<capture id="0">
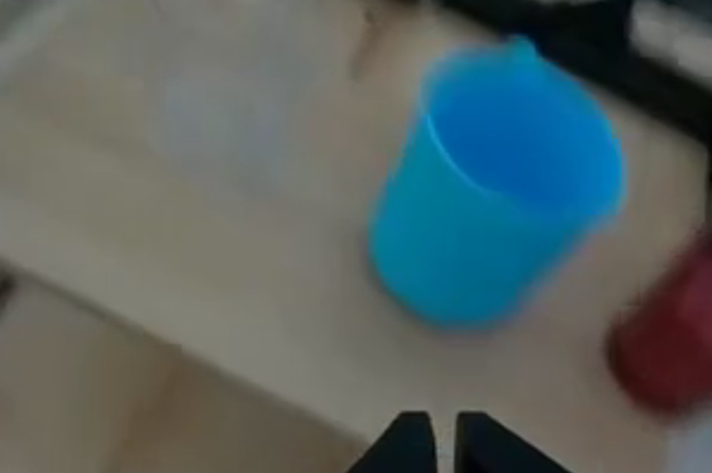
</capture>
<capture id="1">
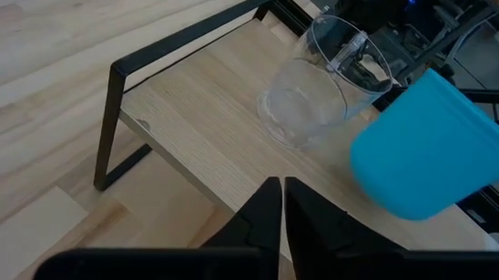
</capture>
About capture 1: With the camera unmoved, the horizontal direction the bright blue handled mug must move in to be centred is left.
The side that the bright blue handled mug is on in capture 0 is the right.
